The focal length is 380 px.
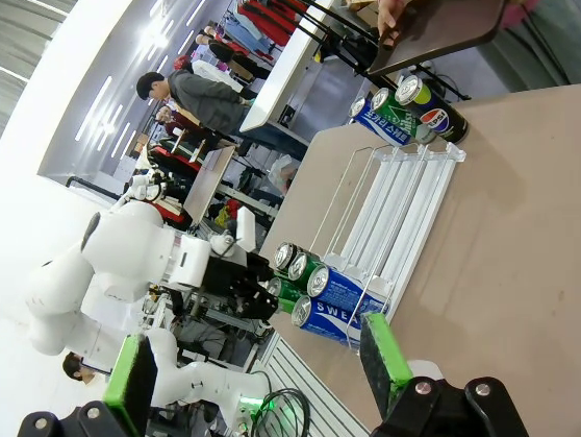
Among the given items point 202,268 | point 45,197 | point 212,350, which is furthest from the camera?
point 45,197

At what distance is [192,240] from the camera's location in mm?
514

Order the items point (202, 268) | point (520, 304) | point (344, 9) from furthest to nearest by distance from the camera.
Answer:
1. point (344, 9)
2. point (202, 268)
3. point (520, 304)

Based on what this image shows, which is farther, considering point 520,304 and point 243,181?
point 243,181

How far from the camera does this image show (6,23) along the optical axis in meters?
3.458

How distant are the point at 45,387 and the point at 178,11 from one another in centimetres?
510.8

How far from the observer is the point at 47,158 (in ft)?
12.969

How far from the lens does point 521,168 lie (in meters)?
0.478

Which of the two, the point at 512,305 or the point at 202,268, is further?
the point at 202,268

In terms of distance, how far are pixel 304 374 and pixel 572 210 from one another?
0.796 m

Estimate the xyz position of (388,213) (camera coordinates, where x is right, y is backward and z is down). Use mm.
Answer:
(189, -711, -11)

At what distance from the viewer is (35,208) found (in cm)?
375.8

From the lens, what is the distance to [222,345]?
3498mm

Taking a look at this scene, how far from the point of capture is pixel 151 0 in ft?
14.667

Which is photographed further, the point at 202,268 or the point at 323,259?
the point at 323,259

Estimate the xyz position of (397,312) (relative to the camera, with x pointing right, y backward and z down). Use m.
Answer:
(0.174, -0.586, 0.151)

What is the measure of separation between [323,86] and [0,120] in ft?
13.043

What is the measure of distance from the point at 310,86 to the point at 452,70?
246.9cm

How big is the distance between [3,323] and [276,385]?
4.021m

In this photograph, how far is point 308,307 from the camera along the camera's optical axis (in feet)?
1.816

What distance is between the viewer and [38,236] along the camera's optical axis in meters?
3.756

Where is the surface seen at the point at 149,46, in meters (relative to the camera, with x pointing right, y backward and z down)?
(-2.011, -4.805, -2.484)

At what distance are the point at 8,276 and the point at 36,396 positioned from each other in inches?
63.99
